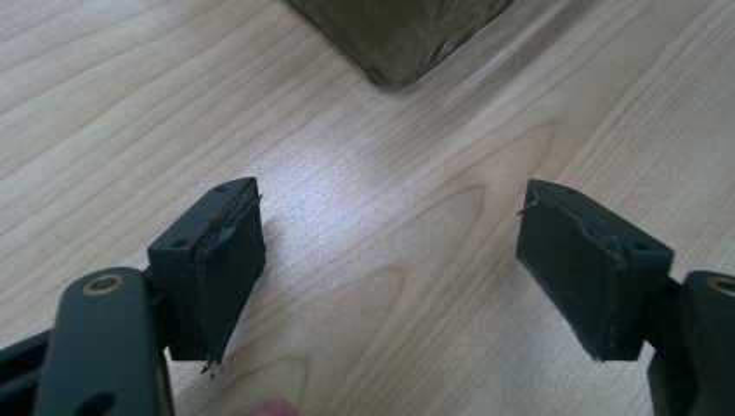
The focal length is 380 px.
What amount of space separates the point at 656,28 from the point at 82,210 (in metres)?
0.222

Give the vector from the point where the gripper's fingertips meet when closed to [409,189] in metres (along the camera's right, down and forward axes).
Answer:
(0.009, -0.001, 0.013)

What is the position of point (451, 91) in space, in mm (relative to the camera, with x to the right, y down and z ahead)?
(30, -42, 135)

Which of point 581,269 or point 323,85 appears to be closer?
point 581,269

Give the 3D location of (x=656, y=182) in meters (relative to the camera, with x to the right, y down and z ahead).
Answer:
(0.102, -0.009, 0.132)

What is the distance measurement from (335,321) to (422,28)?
0.291 feet

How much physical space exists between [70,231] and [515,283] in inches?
5.15

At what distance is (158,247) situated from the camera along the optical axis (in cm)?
6.7

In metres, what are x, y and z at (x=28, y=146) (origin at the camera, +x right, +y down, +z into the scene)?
(-0.101, -0.019, 0.112)

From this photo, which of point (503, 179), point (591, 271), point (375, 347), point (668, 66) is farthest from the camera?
point (668, 66)

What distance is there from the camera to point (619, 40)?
0.152 metres

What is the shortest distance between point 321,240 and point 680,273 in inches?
4.61

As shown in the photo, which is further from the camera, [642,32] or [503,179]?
[642,32]

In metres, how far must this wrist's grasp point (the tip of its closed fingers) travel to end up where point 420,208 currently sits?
0.017

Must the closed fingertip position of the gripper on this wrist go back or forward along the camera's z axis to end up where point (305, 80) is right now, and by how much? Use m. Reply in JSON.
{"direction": "forward", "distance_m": 0.022}

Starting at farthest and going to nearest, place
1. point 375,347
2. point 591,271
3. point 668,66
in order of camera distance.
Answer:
point 668,66, point 375,347, point 591,271

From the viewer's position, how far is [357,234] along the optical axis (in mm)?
114

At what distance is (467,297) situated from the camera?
11.2 centimetres

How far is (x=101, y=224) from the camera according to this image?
107 millimetres

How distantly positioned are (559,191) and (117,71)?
138mm

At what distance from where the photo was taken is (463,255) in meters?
0.116

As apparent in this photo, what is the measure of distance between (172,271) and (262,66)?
8.7cm

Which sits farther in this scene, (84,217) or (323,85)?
(323,85)

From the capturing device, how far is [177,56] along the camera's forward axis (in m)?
0.127

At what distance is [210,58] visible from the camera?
0.421 feet

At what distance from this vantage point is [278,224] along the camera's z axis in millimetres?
113

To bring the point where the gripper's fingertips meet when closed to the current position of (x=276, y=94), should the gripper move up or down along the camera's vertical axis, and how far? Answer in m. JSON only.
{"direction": "up", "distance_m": 0.034}
